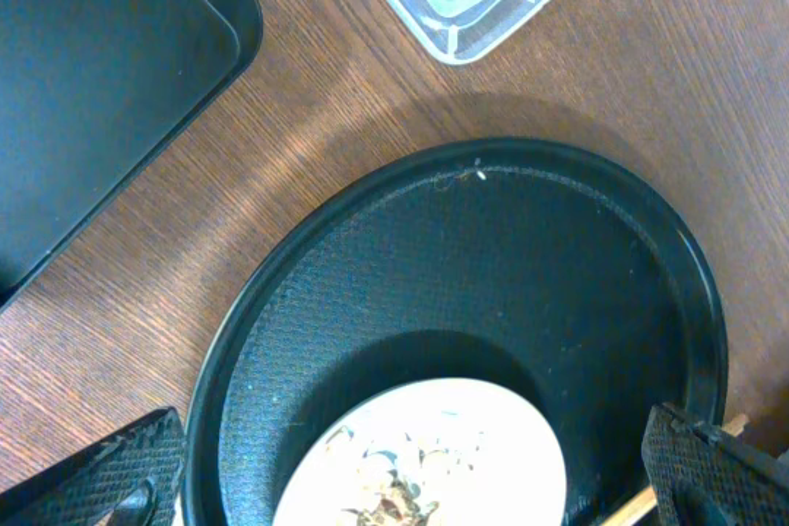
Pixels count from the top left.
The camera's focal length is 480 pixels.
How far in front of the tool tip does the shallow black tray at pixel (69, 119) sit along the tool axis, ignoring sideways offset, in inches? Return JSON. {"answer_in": 5.7}
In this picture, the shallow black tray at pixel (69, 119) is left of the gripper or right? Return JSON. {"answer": "left"}
